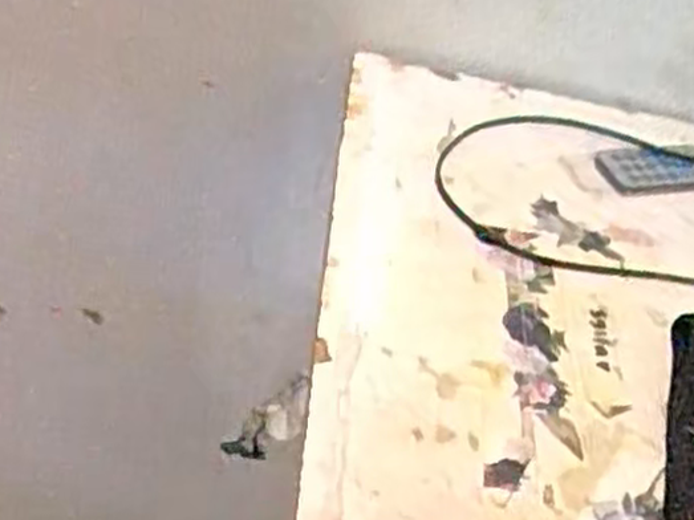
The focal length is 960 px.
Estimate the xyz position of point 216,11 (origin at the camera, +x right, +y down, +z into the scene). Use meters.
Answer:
(-0.067, -0.128, 0.494)

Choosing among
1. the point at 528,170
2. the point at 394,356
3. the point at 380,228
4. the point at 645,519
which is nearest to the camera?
the point at 645,519

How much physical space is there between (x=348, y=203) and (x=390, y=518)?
202 millimetres

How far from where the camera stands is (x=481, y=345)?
1.580ft

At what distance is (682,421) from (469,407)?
10.1cm

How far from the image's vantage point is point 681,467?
0.442 m

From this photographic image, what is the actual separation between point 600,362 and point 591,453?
2.26 inches

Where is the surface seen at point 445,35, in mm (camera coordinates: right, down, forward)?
(66, -151, 651)

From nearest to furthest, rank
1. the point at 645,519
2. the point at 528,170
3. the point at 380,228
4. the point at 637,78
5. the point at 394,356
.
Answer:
the point at 645,519 → the point at 394,356 → the point at 380,228 → the point at 528,170 → the point at 637,78

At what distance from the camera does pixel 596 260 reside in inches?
21.48

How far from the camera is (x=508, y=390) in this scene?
465mm

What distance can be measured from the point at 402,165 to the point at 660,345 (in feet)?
0.595

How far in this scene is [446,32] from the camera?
2.121 feet

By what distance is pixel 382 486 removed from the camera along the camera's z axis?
41.0cm

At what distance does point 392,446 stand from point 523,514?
0.206 feet

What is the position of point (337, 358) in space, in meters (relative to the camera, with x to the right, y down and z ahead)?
(-0.004, 0.047, 0.462)

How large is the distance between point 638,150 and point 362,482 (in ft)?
1.050

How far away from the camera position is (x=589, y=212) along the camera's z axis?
1.883 ft

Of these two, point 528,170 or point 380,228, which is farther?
point 528,170

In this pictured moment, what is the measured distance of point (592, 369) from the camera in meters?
0.485

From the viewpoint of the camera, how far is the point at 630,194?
595 millimetres

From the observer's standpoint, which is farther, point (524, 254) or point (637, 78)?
point (637, 78)

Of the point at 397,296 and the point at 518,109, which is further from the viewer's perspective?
the point at 518,109
